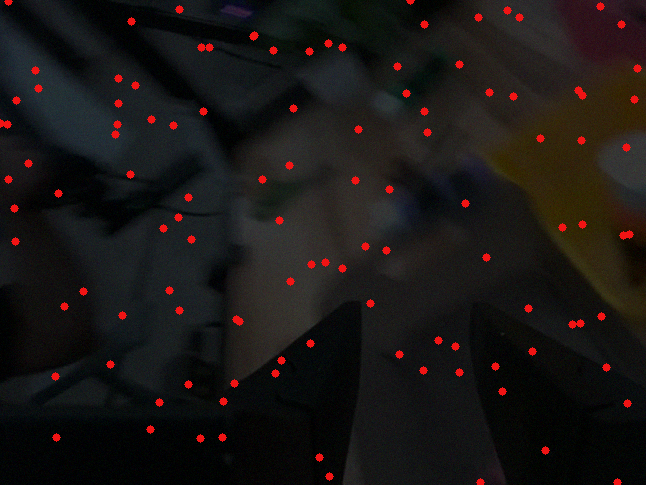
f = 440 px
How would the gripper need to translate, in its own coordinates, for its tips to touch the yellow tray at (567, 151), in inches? To get to the yellow tray at (567, 151): 5.1 in to the right, 0.3 in up and 8.9 in forward.
